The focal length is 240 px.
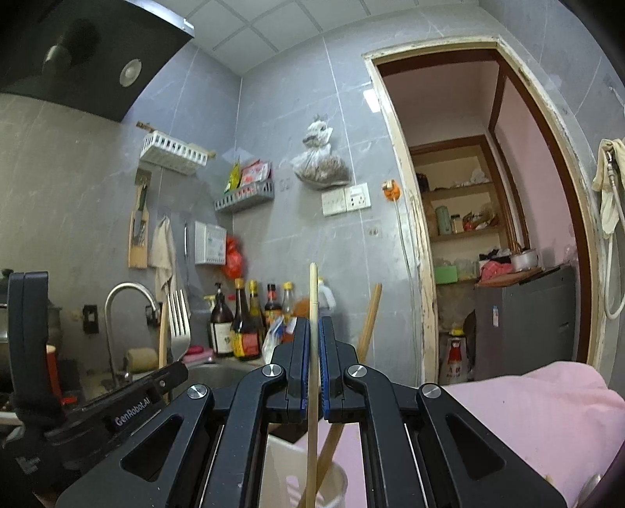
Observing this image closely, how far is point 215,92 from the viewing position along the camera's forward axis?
99.3 cm

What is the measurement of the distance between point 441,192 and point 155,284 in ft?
6.858

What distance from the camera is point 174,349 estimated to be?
0.619 feet

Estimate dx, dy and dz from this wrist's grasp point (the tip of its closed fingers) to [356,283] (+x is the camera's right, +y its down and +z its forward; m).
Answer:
(0.150, 0.035, 0.639)

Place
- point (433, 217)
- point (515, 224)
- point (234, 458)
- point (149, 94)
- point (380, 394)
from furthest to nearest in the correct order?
point (433, 217)
point (515, 224)
point (149, 94)
point (380, 394)
point (234, 458)

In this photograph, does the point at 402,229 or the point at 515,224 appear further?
the point at 515,224

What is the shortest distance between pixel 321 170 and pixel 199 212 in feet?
1.697

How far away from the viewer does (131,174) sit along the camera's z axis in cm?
61.7

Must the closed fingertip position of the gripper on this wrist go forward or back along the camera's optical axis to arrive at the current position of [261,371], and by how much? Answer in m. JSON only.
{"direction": "back", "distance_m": 0.051}

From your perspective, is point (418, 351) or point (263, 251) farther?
point (263, 251)

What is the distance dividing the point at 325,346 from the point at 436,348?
2.399 ft

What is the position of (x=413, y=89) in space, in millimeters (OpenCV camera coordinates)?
(815, -1349, 1408)

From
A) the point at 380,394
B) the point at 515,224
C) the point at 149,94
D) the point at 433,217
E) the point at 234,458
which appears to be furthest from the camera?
the point at 433,217

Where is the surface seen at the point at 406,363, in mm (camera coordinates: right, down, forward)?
(306, 324, 671)

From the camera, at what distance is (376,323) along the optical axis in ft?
2.386

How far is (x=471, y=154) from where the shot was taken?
1670mm

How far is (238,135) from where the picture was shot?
1.111m

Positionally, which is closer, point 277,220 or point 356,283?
point 356,283

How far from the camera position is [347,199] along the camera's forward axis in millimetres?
795

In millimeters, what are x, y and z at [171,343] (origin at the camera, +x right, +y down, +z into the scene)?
(-136, 81, 198)

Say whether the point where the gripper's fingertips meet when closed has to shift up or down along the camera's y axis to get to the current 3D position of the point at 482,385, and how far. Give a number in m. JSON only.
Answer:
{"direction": "down", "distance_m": 0.181}

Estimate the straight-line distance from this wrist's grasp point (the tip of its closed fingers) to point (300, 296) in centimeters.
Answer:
73.9

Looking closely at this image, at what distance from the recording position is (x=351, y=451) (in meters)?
0.232

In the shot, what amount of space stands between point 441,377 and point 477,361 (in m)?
0.325

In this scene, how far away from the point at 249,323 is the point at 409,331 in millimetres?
508

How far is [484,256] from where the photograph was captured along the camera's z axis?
1553mm

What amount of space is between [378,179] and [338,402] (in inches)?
31.23
